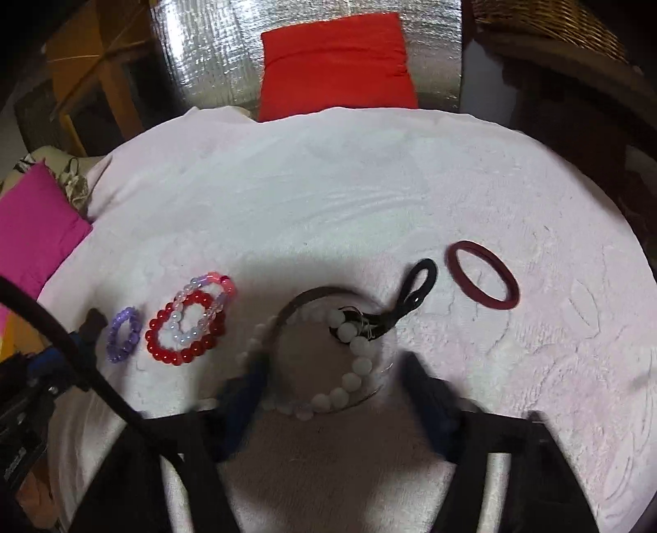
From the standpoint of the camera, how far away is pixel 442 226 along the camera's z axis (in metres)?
0.174

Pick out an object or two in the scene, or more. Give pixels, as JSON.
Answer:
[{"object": "white bead bracelet", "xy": [341, 369]}]

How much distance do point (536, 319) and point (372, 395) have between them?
11.9 centimetres

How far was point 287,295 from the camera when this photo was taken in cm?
15.3

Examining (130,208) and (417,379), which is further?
(130,208)

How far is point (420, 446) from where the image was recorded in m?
0.097

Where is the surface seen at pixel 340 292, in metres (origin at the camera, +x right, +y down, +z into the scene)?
(0.005, 0.002, 0.150)

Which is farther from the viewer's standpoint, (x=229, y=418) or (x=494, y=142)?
(x=494, y=142)

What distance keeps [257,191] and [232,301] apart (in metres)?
0.132

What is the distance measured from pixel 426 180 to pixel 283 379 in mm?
208

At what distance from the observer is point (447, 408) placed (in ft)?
0.244

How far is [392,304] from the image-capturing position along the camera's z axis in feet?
0.466

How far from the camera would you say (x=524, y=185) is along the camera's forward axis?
20.5 centimetres

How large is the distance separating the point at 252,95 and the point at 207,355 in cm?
88.8

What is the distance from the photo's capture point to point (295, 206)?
20.4cm

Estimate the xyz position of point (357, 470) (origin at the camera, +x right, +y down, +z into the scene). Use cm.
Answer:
(1.1, 8.4, 9.5)

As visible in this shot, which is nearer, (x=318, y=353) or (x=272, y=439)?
(x=272, y=439)

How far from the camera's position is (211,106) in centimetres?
65.8
